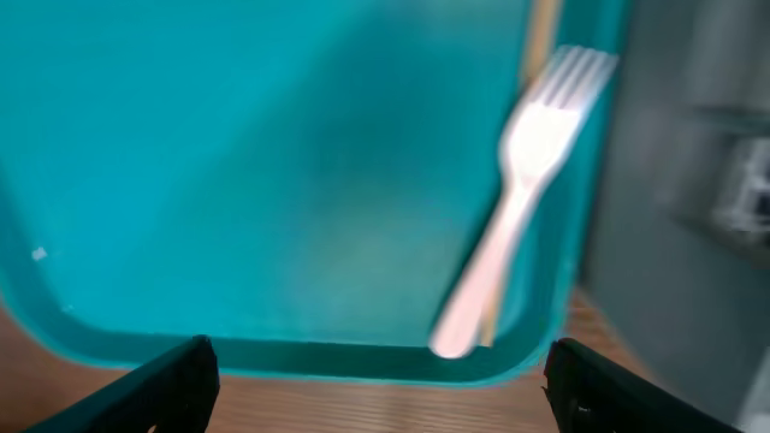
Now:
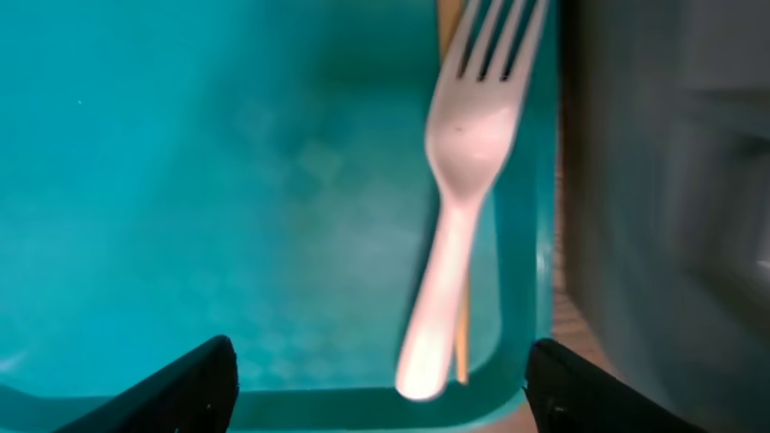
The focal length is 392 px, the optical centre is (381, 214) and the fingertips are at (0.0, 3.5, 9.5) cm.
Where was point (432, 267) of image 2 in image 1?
[483, 245]
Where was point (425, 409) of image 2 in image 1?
[449, 366]
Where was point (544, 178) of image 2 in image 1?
[577, 201]
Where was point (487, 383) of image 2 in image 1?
[507, 347]
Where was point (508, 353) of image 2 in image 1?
[527, 323]
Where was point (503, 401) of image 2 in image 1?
[518, 362]
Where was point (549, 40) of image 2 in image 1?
[602, 100]
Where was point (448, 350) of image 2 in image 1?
[480, 320]
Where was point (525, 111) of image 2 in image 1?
[578, 132]
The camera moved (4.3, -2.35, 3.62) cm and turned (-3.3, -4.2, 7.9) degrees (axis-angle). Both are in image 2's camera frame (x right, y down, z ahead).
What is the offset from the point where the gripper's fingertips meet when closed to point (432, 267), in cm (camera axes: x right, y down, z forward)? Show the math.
Match in image 1: (483, 245)
Lens distortion: small
Without the rotation = (483, 245) rotated by (3.3, 4.2, -7.9) degrees = (516, 206)
Parallax in x = 516 − 432 = 84 px
Pixels from centre = 516 − 381 = 135 px
Depth = (focal length × move right − pixels from centre × move ahead) ÷ parallax = (392 × 4.3 − 135 × 3.62) ÷ 84 = (1685.6 − 488.7) ÷ 84 = 1196.9 ÷ 84 = 14.2 cm
Right of the camera = (x − centre x) × depth ÷ focal length = (432 − 381) × 14.2 ÷ 392 = 1.8 cm
Down from the camera = (y − centre y) × depth ÷ focal length = (267 − 214) × 14.2 ÷ 392 = 1.9 cm
From the fingertips = (right, down, depth) − fingertips = (1.8, 1.9, 14.2) − (0.0, 3.5, 9.5) = (1.8, -1.6, 4.7) cm
Between the fingers? no
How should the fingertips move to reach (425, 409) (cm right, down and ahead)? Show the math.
Match in image 1: (449, 366)
Lens distortion: small
Without the rotation = (449, 366) rotated by (3.3, 4.2, -7.9) degrees = (496, 330)
Parallax in y = 330 − 409 = -79 px
Pixels from centre = 330 − 214 = 116 px
Depth = (focal length × move down − pixels from centre × move ahead) ÷ parallax = (392 × (-2.35) − 116 × 3.62) ÷ (-79) = (-921.2 − 419.92) ÷ (-79) = -1341.12 ÷ (-79) = 17.0 cm
Right of the camera = (x − centre x) × depth ÷ focal length = (425 − 381) × 17.0 ÷ 392 = 1.9 cm
Down from the camera = (y − centre y) × depth ÷ focal length = (409 − 214) × 17.0 ÷ 392 = 8.5 cm
From the fingertips = (right, down, depth) − fingertips = (1.9, 8.5, 17.0) − (0.0, 3.5, 9.5) = (1.9, 5.0, 7.5) cm
Between the fingers? no
